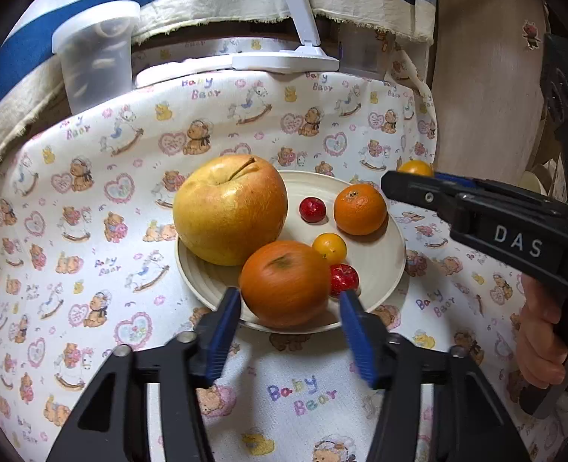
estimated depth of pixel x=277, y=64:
178 mm
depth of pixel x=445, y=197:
83 mm
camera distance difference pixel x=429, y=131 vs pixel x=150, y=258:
107 mm
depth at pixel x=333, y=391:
110 mm
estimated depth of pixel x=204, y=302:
127 mm
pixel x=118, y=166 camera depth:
174 mm
